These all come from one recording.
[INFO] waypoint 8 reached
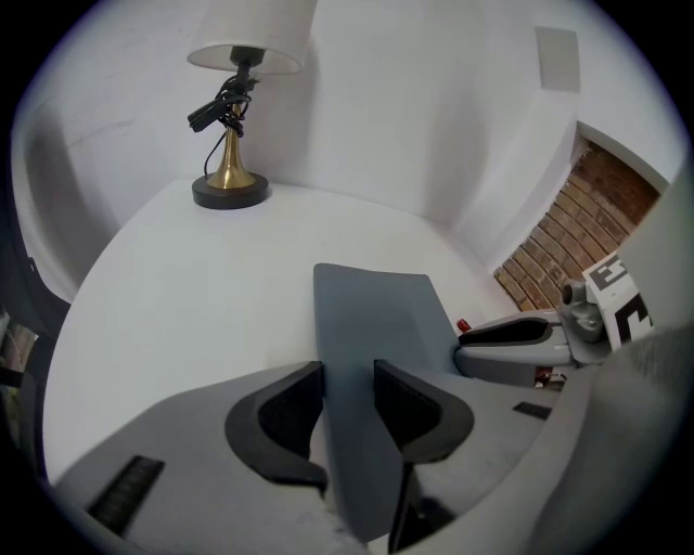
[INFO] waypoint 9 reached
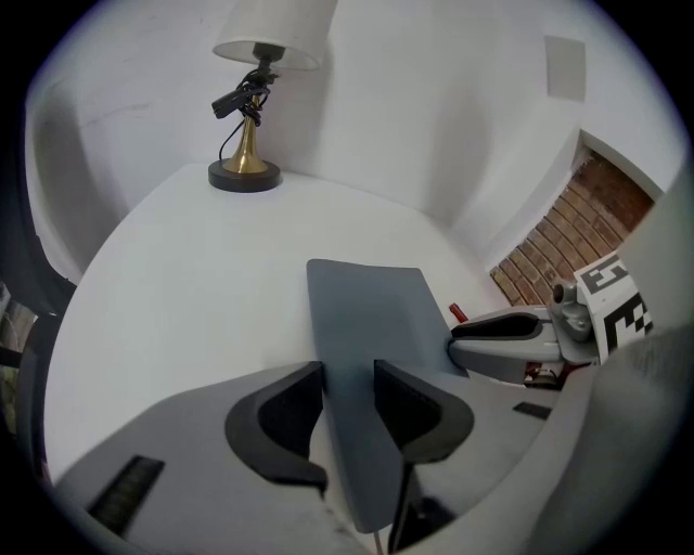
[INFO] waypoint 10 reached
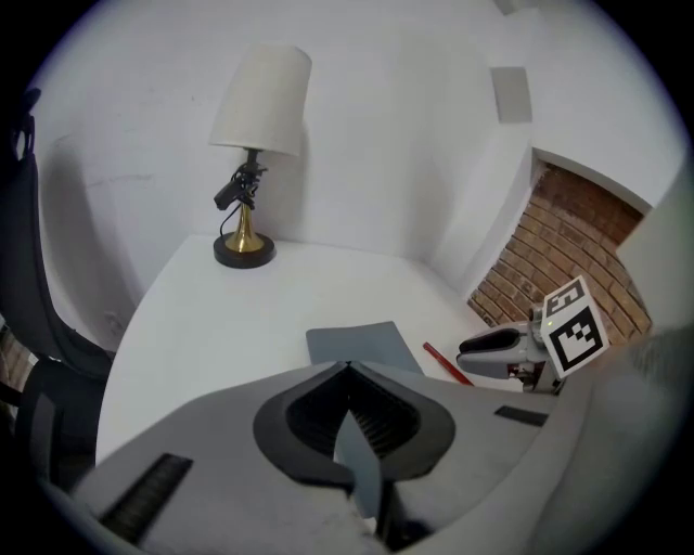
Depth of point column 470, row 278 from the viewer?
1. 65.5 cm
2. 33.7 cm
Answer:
1
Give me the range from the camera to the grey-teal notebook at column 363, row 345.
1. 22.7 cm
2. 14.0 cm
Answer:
1
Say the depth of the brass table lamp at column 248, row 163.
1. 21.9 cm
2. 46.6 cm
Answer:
1
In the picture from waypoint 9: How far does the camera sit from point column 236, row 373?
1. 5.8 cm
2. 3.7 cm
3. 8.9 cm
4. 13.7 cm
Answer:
3
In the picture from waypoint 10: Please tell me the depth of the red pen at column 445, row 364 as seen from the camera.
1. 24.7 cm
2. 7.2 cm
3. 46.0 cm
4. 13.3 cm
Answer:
1
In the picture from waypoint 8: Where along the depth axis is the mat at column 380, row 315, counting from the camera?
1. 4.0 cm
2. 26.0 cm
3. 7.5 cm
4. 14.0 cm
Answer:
4
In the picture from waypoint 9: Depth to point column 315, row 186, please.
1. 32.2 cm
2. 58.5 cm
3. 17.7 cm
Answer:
1
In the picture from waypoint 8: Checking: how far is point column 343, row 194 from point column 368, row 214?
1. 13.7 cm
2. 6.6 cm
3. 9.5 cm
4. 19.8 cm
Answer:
3
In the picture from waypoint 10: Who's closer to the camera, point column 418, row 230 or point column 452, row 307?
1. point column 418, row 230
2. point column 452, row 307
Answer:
2
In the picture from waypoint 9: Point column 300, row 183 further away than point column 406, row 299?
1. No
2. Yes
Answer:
2
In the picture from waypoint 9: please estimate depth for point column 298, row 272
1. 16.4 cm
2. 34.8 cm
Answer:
1
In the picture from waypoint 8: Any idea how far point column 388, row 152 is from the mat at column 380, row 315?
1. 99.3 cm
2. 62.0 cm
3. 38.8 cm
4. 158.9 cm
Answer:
3
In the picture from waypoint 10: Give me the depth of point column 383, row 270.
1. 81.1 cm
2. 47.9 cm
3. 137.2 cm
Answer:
2
